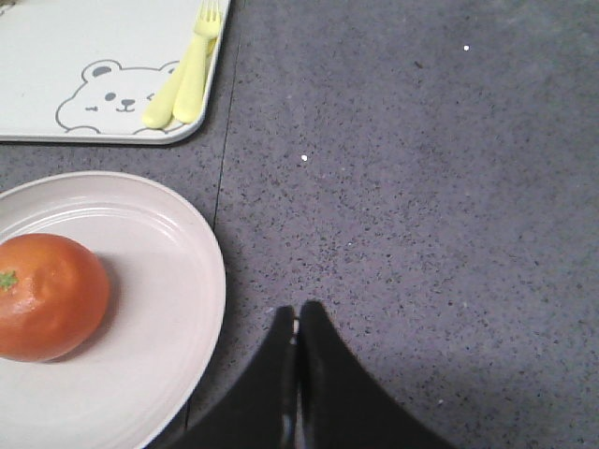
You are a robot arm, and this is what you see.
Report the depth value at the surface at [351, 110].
Depth: 15.5 in.

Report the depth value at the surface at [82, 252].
Depth: 10.4 in.

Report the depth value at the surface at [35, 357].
Depth: 9.8 in.

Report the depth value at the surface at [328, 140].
Depth: 14.7 in.

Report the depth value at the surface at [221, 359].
Depth: 10.9 in.

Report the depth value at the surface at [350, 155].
Depth: 14.3 in.

